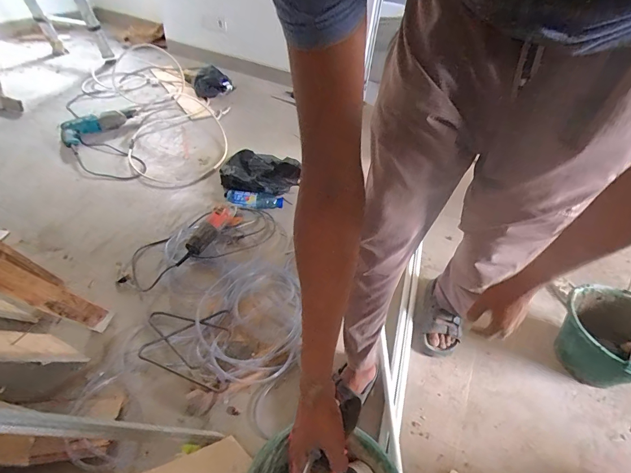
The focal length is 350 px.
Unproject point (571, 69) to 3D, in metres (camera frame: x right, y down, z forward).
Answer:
(0.327, -0.213, 0.442)

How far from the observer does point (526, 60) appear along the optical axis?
0.461 metres

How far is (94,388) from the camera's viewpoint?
32.45 inches

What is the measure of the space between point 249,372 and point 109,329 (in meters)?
0.404

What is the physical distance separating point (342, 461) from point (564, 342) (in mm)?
846

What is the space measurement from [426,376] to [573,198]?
0.607 meters

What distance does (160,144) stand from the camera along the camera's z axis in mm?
1669

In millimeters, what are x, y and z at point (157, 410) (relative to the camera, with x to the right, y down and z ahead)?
(-372, 409, 818)

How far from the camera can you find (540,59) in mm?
454

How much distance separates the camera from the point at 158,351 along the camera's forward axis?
0.908 metres

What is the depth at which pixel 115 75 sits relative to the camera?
2.082m

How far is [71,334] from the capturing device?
1.002 m

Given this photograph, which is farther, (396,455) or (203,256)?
(203,256)

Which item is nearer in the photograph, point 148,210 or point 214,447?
point 214,447

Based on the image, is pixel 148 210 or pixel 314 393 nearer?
pixel 314 393

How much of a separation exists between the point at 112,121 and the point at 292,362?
5.165 ft

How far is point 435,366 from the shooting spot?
955mm

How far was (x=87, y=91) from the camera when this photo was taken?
6.543 feet

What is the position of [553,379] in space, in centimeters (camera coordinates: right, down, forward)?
(66.5, 39.9, 97.0)

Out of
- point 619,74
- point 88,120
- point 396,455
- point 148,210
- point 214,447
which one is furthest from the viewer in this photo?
point 88,120

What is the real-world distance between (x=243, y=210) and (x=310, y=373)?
0.956 m

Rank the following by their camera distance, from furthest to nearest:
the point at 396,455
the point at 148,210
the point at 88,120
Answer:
the point at 88,120, the point at 148,210, the point at 396,455

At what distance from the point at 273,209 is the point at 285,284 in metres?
0.376
